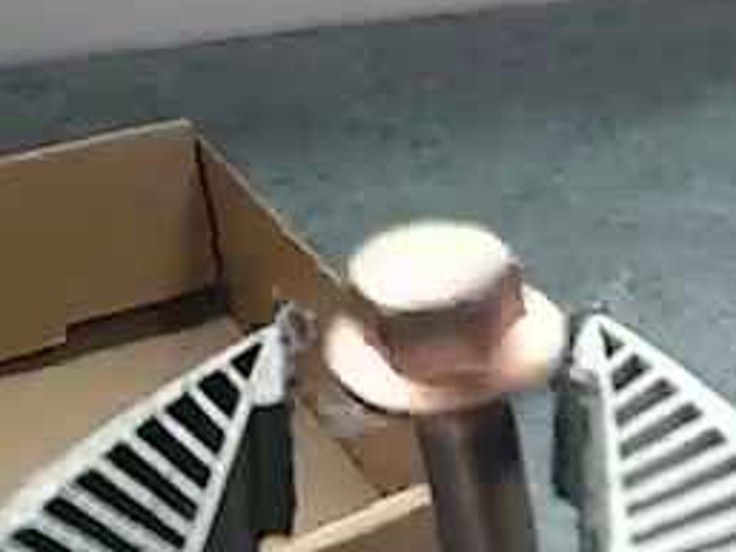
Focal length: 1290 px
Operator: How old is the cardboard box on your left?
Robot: I can't tell the box's age from this photo.
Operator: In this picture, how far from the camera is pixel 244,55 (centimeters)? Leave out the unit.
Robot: 52.7
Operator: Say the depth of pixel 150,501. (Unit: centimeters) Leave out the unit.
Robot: 10.8
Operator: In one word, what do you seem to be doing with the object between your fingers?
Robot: Grasping
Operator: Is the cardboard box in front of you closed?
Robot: No, it's open.
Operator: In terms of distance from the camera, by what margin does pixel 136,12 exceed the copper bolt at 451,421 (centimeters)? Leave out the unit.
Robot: 40.7
